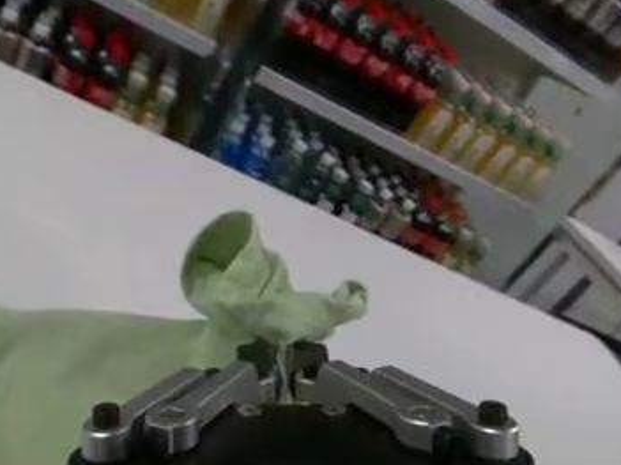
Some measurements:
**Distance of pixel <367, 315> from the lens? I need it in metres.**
0.55

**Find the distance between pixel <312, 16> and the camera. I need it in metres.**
1.26

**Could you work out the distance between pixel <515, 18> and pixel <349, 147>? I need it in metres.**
0.53

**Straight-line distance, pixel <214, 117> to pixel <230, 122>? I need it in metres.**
0.04

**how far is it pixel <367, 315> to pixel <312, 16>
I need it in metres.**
0.90

